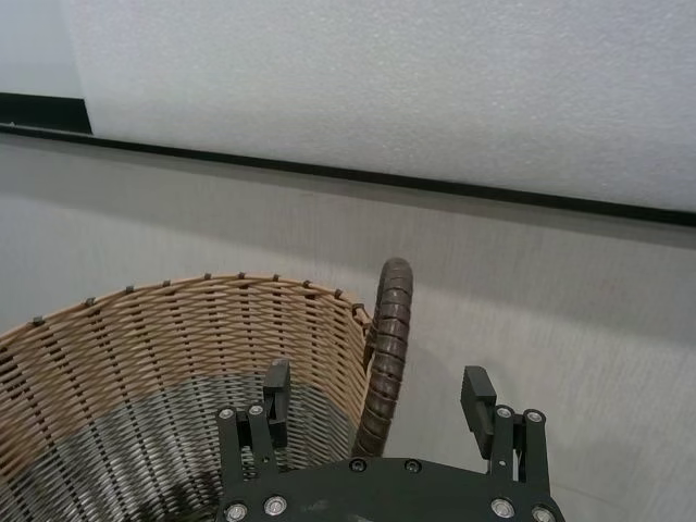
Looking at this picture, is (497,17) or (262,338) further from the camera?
(262,338)

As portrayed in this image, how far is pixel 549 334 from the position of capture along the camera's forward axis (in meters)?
0.442

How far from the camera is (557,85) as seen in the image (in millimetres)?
332

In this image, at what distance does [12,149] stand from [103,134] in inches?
10.83

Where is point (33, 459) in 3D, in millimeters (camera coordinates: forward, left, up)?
(382, 283, -176)

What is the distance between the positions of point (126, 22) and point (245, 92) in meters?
0.172

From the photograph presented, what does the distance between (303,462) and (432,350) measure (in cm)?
19.5

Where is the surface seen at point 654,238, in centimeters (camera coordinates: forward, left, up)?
(36.6, -26.4, 2.1)

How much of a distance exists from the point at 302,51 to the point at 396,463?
1.298ft

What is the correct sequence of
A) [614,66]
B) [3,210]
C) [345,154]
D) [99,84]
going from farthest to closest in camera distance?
1. [3,210]
2. [99,84]
3. [345,154]
4. [614,66]

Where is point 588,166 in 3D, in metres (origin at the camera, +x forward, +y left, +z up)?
(0.346, -0.196, 0.078)

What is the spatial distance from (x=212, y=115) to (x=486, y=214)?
1.045ft

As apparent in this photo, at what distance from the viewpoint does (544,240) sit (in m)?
0.406

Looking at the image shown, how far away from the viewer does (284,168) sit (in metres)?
0.465

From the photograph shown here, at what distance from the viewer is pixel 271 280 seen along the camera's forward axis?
1.420ft

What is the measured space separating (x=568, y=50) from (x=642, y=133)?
8.4 cm

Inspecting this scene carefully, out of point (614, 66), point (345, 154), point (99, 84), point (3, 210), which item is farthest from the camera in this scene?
point (3, 210)

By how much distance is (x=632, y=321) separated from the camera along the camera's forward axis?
1.317ft

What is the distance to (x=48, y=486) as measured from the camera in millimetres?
394

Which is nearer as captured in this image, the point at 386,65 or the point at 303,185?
the point at 386,65

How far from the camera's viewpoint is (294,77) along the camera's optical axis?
1.389 ft

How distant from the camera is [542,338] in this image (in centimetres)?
44.8

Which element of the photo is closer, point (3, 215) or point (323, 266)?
point (323, 266)
